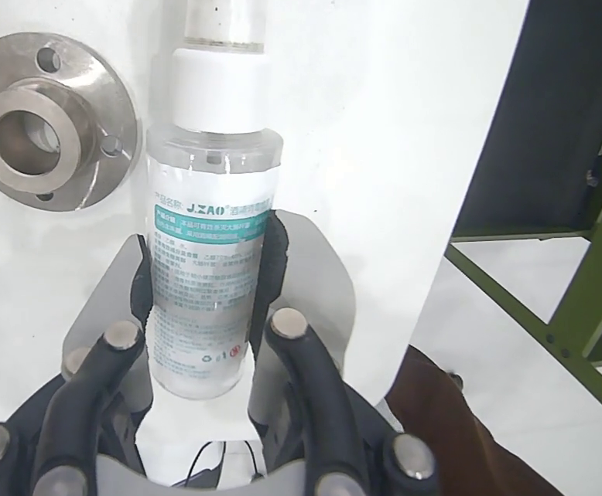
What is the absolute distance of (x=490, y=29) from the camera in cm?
13.0

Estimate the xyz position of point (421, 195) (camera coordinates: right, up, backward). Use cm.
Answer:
(4.3, 1.9, -15.4)

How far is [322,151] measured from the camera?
0.135 m

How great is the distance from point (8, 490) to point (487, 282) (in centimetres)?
66.5

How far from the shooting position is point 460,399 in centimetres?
70.8

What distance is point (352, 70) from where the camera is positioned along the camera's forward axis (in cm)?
12.4

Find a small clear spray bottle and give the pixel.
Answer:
(212, 174)

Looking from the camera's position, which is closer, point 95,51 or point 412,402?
point 95,51

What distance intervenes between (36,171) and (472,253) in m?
1.033

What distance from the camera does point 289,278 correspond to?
9.6cm

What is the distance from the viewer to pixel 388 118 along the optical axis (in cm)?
13.6

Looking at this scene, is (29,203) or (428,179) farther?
(428,179)

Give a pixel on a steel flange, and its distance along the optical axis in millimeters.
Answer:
(44,117), 85 millimeters

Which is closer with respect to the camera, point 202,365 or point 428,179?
point 202,365

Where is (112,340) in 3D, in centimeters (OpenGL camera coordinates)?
(-4.2, -2.1, -7.5)

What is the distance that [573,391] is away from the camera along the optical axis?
1.423 m

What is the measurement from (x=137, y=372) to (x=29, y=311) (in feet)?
0.330

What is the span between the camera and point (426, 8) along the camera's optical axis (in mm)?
121

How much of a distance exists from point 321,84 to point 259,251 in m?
0.058
